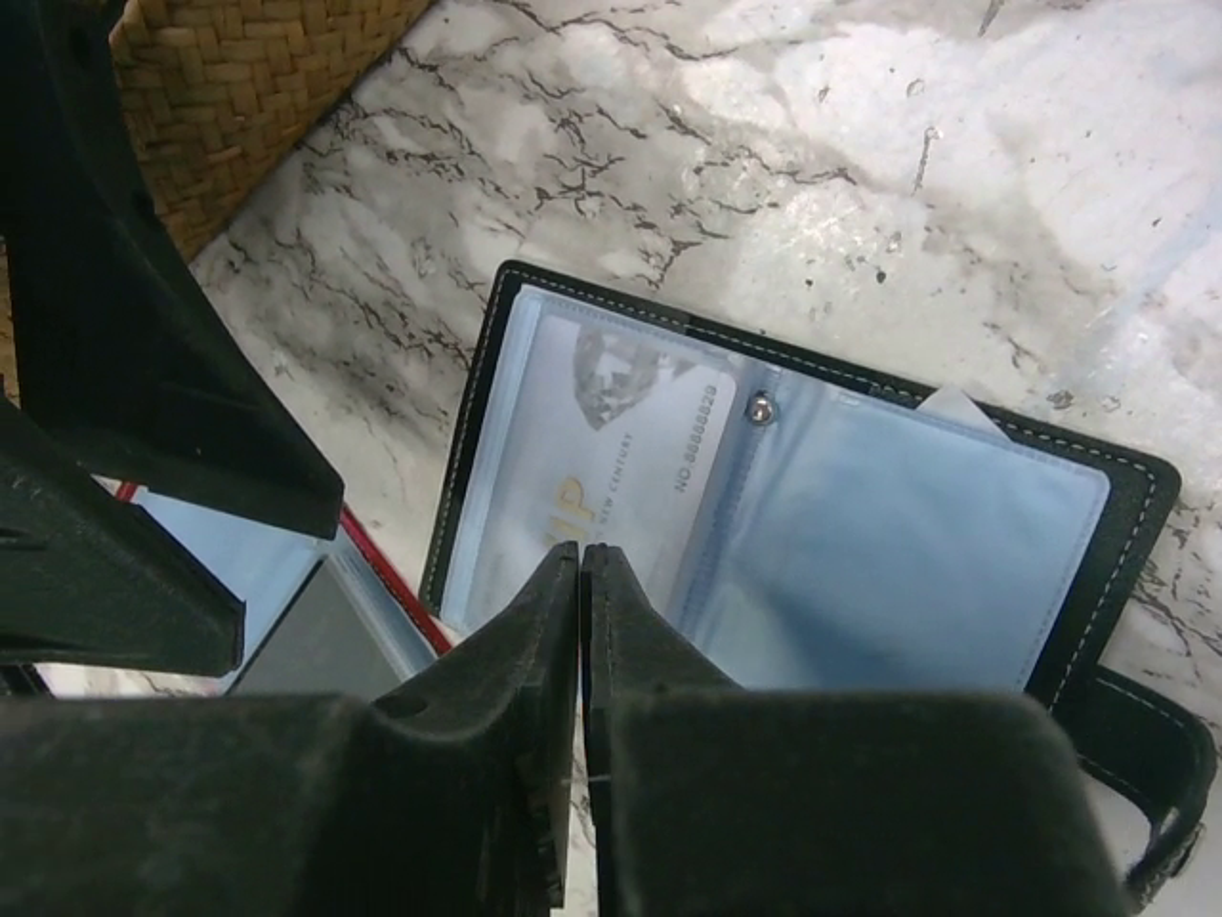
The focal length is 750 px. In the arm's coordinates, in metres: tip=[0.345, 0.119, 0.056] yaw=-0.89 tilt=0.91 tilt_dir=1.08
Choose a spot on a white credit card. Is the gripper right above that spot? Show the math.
White credit card: at (621, 405)
Where the gripper would land: (648, 540)
Error right in the image ≈ -0.006 m
Error up in the image ≈ 0.032 m
Image right, in the arm's axes = (cos(yaw), sin(yaw)) = (cos(-0.89), sin(-0.89)) = (0.629, -0.777)
Image up, in the arm's axes = (-sin(yaw), cos(yaw)) = (0.777, 0.629)
Move = error right · image right + error up · image up = -0.006 · (0.629, -0.777) + 0.032 · (0.777, 0.629) = (0.021, 0.025) m
Goal = tip + move = (0.345, 0.119) + (0.021, 0.025) = (0.366, 0.144) m
Length of the move = √(0.021² + 0.025²) = 0.033 m
Lined up (within 0.02 m)? 0.033 ≥ 0.02, so no
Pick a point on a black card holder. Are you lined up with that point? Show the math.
Black card holder: at (1142, 746)
Where the gripper would land: (648, 540)
Error right in the image ≈ 0.097 m
Error up in the image ≈ -0.032 m
Image right, in the arm's axes = (cos(yaw), sin(yaw)) = (cos(-0.89), sin(-0.89)) = (0.629, -0.777)
Image up, in the arm's axes = (-sin(yaw), cos(yaw)) = (0.777, 0.629)
Move = error right · image right + error up · image up = 0.097 · (0.629, -0.777) + (-0.032) · (0.777, 0.629) = (0.036, -0.095) m
Goal = tip + move = (0.345, 0.119) + (0.036, -0.095) = (0.381, 0.024) m
Length of the move = √(0.036² + (-0.095)²) = 0.102 m
Lined up (within 0.02 m)? 0.102 ≥ 0.02, so no
